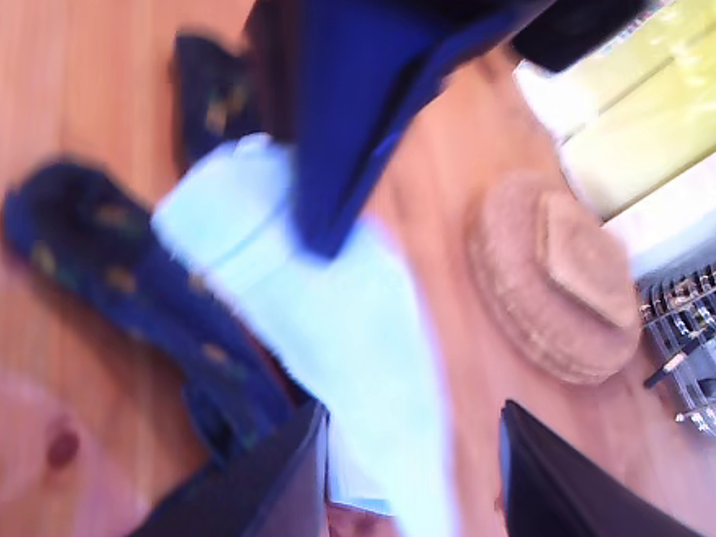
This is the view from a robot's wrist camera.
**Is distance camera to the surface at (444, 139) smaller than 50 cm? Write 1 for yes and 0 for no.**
0

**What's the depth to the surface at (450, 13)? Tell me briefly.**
That's 18.3 cm.

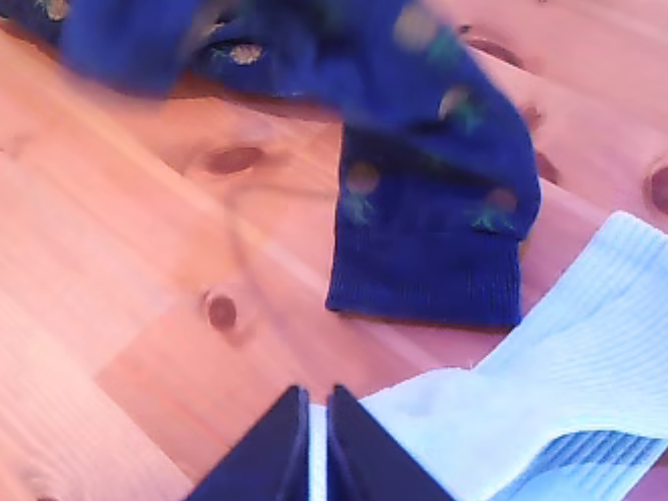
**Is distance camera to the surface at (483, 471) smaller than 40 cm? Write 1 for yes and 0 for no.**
1

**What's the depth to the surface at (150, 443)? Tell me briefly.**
That's 34.6 cm.

